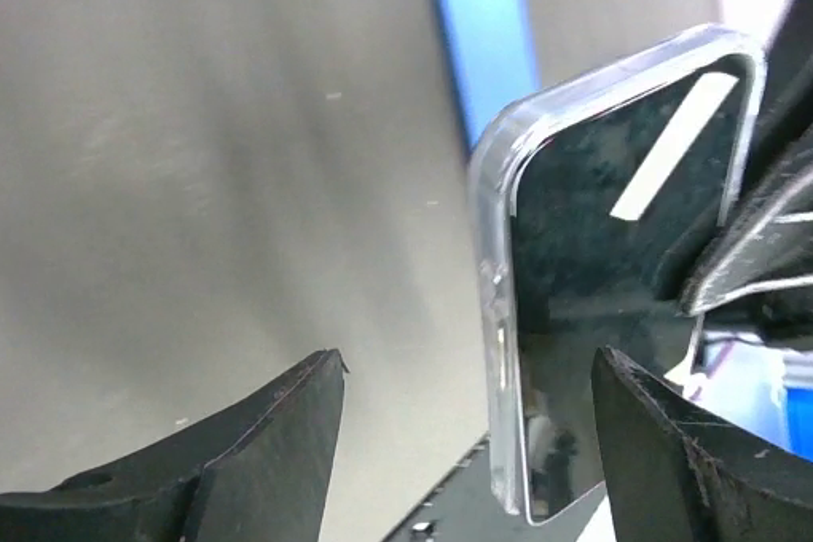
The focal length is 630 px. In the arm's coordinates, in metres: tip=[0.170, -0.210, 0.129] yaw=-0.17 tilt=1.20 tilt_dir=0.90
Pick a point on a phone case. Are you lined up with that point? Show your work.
Phone case: pixel (494, 319)
Going straight down, the gripper lands at: (464, 364)
Offset right in the picture ≈ -0.007 m, ignoring height (the point only appears right of the landing spot because of the viewpoint)
Offset up in the picture ≈ 0.010 m
Picture right, in the arm's axes = (cos(yaw), sin(yaw)) = (cos(-0.17), sin(-0.17)) = (0.986, -0.169)
Picture up, in the arm's axes = (-sin(yaw), cos(yaw)) = (0.169, 0.986)
Move = offset right × picture right + offset up × picture up = -0.007 × (0.986, -0.169) + 0.010 × (0.169, 0.986) = (-0.005, 0.011) m
Goal = tip + move = (0.170, -0.210) + (-0.005, 0.011) = (0.165, -0.199) m
Length of the move = √((-0.005)² + 0.011²) = 0.012 m
Lined up (within 0.02 m)? 0.012 < 0.02, so yes
